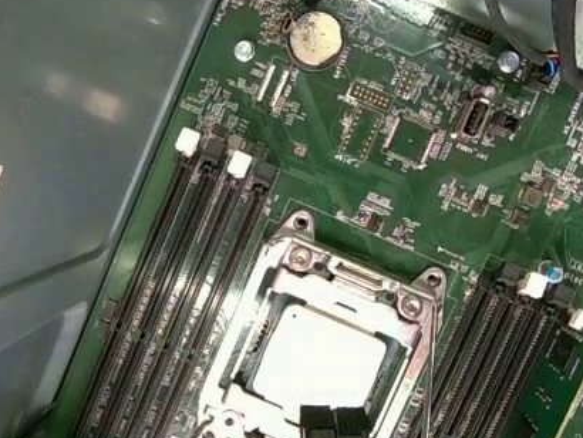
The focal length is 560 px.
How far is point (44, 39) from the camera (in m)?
0.11
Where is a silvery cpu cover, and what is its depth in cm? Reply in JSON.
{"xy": [290, 260], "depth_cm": 21.5}
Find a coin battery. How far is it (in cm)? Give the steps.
Location: (314, 39)
Edge pixels: (314, 12), (314, 68)
Apparent size = 68 - 12 = 56 px
Physical size ≈ 2.1 cm
Depth = focal length · physical size / apparent size = 560 · 2.1 / 56 = 21.0 cm
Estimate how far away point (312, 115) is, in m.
0.22
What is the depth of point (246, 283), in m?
0.22
